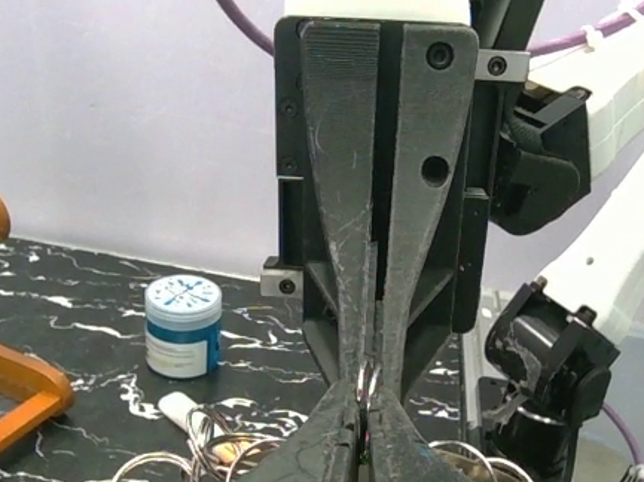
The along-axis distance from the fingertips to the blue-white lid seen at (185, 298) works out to 284 mm.
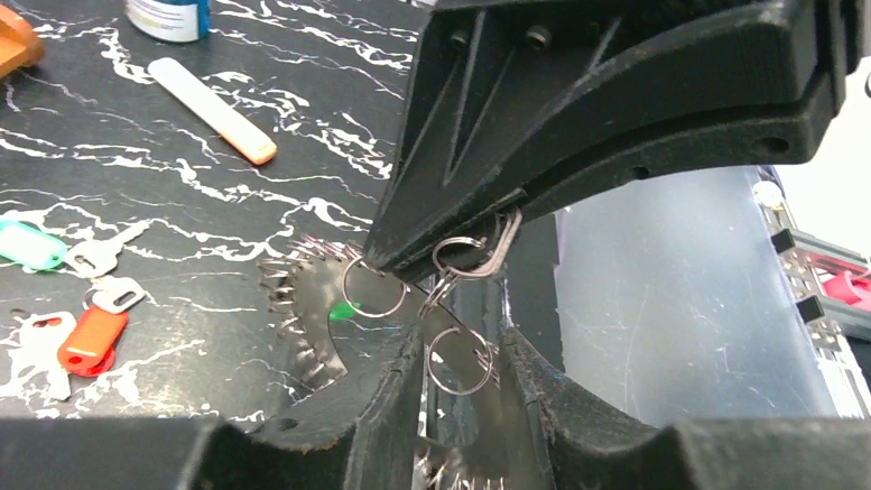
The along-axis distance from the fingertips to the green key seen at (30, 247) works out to 119 mm.
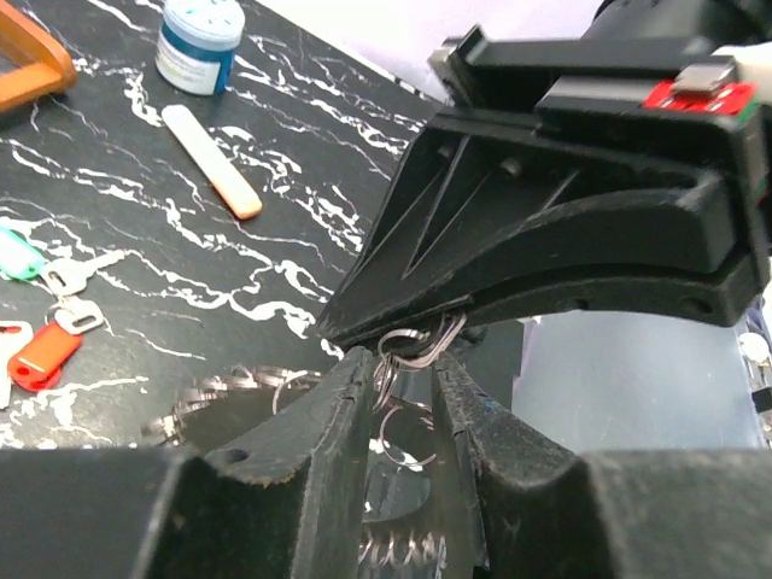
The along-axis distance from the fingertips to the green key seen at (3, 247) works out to 150 mm.
